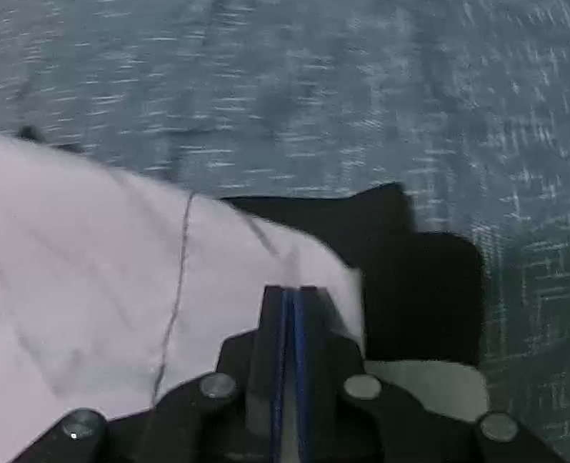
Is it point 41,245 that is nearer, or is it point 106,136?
point 41,245

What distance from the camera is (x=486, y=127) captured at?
163 mm

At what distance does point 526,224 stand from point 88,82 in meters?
0.221

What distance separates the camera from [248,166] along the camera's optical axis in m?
0.175

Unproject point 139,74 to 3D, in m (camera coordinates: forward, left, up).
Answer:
(0.202, 0.074, 0.077)

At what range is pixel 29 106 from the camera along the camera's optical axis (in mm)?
214

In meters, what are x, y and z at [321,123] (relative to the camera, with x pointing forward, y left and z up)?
(0.175, -0.015, 0.044)

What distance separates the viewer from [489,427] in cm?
6.4

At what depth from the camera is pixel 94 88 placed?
0.207 m

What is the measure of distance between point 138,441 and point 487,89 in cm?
17.8

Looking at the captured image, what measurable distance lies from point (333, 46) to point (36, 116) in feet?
0.541

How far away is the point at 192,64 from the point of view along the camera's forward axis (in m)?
0.197

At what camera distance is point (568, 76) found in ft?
0.522

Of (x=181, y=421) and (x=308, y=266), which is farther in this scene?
(x=308, y=266)

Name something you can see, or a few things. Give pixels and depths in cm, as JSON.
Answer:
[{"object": "shirt", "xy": [29, 289], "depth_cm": 11.6}]

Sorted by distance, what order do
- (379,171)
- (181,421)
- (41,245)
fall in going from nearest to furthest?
(181,421) → (41,245) → (379,171)

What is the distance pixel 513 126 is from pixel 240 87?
0.394 ft

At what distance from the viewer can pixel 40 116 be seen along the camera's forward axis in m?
0.210
